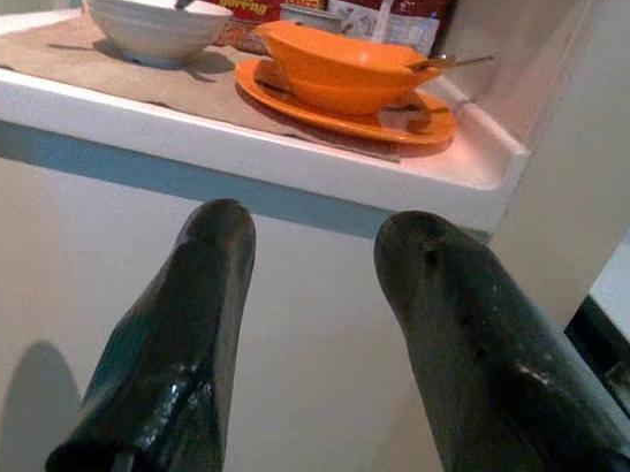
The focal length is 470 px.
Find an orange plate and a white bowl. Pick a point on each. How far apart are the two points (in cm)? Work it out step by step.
Orange plate: pixel (426, 121), depth ~ 44.6 cm
White bowl: pixel (139, 20), depth ~ 45.1 cm
Difference across the image ~ 29.4 cm
Depth difference = 45.1 - 44.6 = 0.5 cm
Total distance = sqrt(difference across the image**2 + depth difference**2) = sqrt(29.4**2 + 0.5**2) = 29.4 cm
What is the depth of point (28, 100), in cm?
35.3
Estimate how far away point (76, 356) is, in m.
0.485
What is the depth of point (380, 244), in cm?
10.1
